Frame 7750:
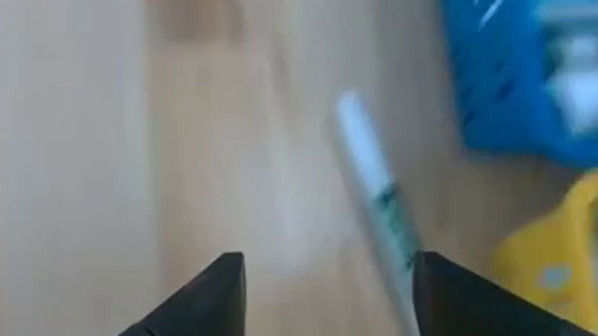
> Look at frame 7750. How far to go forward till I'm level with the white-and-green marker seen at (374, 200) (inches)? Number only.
2.2
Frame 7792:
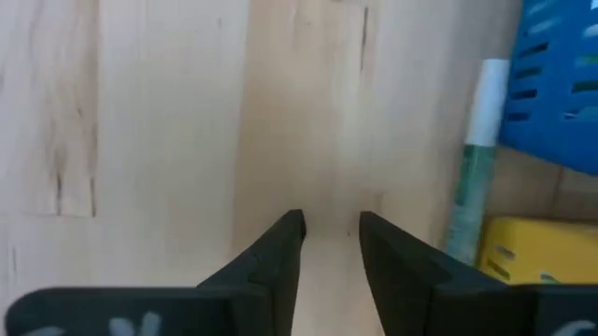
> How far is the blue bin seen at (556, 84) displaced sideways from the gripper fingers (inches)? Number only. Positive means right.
2.6
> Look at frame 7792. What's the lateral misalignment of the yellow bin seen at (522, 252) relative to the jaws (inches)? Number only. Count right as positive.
2.4
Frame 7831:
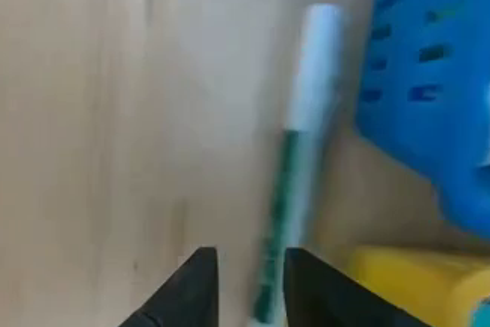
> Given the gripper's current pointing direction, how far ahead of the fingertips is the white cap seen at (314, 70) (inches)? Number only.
1.1
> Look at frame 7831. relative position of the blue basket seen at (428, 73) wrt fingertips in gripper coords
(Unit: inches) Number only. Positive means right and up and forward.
1.2, 1.7, -0.2
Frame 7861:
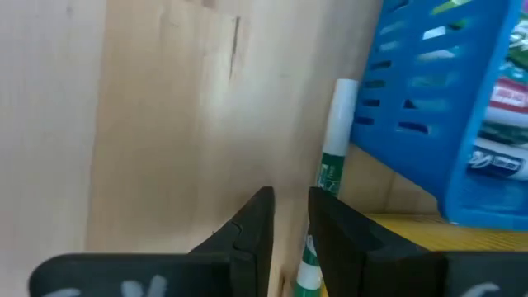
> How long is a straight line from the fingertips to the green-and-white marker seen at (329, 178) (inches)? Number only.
0.7
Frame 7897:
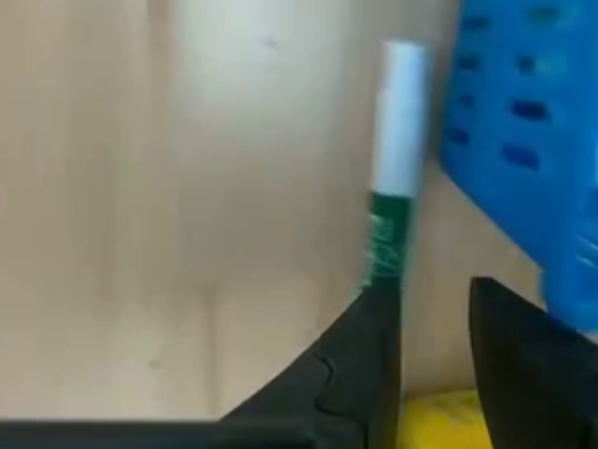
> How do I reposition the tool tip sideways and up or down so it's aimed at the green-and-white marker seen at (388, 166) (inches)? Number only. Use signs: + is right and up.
-0.3, 0.8
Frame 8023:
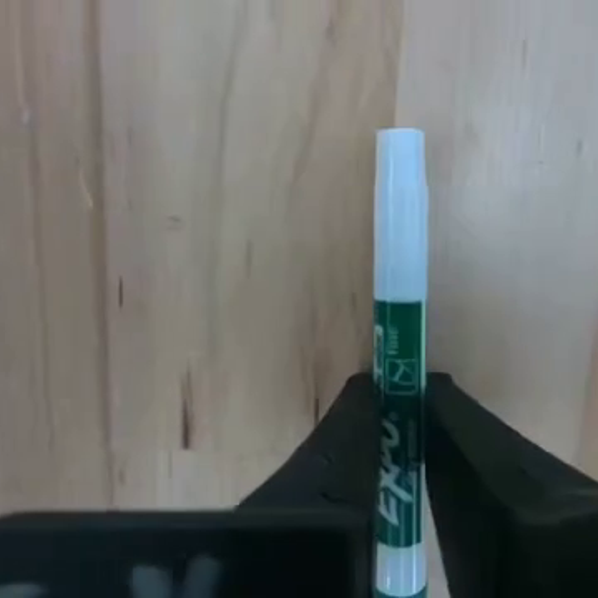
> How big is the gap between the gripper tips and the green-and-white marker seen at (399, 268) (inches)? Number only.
1.5
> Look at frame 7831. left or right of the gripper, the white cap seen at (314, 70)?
right
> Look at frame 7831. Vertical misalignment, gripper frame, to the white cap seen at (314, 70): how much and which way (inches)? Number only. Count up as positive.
1.5
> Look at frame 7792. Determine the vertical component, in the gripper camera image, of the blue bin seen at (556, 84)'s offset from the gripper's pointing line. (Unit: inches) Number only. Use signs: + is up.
1.9
